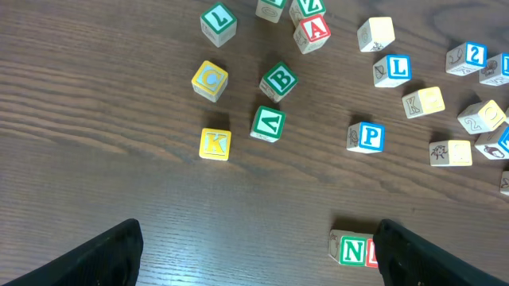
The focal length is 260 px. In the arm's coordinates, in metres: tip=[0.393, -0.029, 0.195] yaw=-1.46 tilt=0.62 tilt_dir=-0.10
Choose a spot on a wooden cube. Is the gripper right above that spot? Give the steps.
Wooden cube: pixel (375, 32)
Going straight down, the gripper lands at: (228, 198)
Gap right in the image ≈ 0.167 m
Gap up in the image ≈ 0.199 m
Image right, in the arm's axes = (cos(yaw), sin(yaw)) = (cos(-1.46), sin(-1.46)) = (0.111, -0.994)
Image up, in the arm's axes = (-sin(yaw), cos(yaw)) = (0.994, 0.111)
Move = gap right × image right + gap up × image up = 0.167 × (0.111, -0.994) + 0.199 × (0.994, 0.111) = (0.216, -0.144) m
Target = tip + move = (0.393, -0.029) + (0.216, -0.144) = (0.609, -0.173) m
Length of the move = √(0.216² + (-0.144)²) = 0.260 m
Lined up (within 0.02 m)? 0.260 ≥ 0.02, so no
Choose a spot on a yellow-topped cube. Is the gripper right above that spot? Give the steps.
Yellow-topped cube: pixel (216, 138)
Going straight down, the gripper lands at: (228, 198)
Gap right in the image ≈ -0.016 m
Gap up in the image ≈ 0.063 m
Image right, in the arm's axes = (cos(yaw), sin(yaw)) = (cos(-1.46), sin(-1.46)) = (0.111, -0.994)
Image up, in the arm's axes = (-sin(yaw), cos(yaw)) = (0.994, 0.111)
Move = gap right × image right + gap up × image up = -0.016 × (0.111, -0.994) + 0.063 × (0.994, 0.111) = (0.061, 0.023) m
Target = tip + move = (0.393, -0.029) + (0.061, 0.023) = (0.454, -0.006) m
Length of the move = √(0.061² + 0.023²) = 0.065 m
Lined up (within 0.02 m)? 0.065 ≥ 0.02, so no
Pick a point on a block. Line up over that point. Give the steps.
Block: pixel (465, 58)
Going straight down, the gripper lands at: (228, 198)
Gap right in the image ≈ 0.288 m
Gap up in the image ≈ 0.176 m
Image right, in the arm's axes = (cos(yaw), sin(yaw)) = (cos(-1.46), sin(-1.46)) = (0.111, -0.994)
Image up, in the arm's axes = (-sin(yaw), cos(yaw)) = (0.994, 0.111)
Move = gap right × image right + gap up × image up = 0.288 × (0.111, -0.994) + 0.176 × (0.994, 0.111) = (0.207, -0.267) m
Target = tip + move = (0.393, -0.029) + (0.207, -0.267) = (0.600, -0.296) m
Length of the move = √(0.207² + (-0.267)²) = 0.338 m
Already lined up (within 0.02 m)? 0.338 ≥ 0.02, so no
